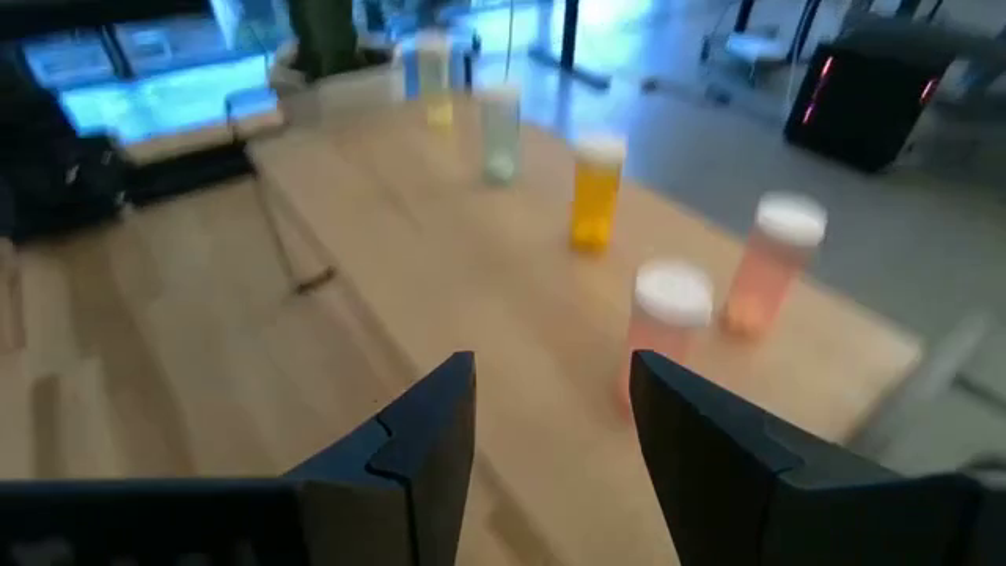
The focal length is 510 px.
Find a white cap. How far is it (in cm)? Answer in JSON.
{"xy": [671, 282], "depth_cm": 17.5}
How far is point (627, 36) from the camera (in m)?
3.780
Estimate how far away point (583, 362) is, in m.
0.230
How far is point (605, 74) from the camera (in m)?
3.214
